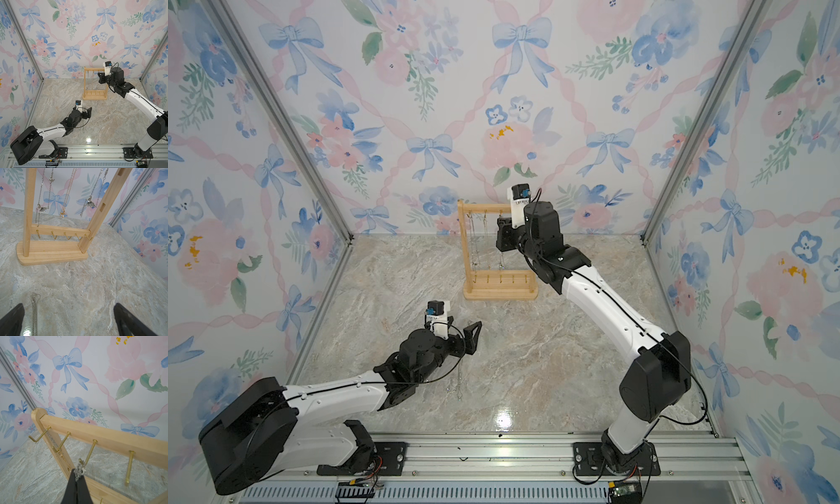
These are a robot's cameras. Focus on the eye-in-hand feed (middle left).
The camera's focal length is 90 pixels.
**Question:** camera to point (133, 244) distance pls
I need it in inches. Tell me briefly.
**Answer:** Roughly 28.3 inches.

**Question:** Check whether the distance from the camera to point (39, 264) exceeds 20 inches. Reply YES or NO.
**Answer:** NO

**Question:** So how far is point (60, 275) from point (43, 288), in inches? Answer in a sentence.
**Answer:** I'd say 2.5 inches.

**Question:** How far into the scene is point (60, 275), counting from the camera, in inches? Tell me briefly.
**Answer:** 10.7 inches.

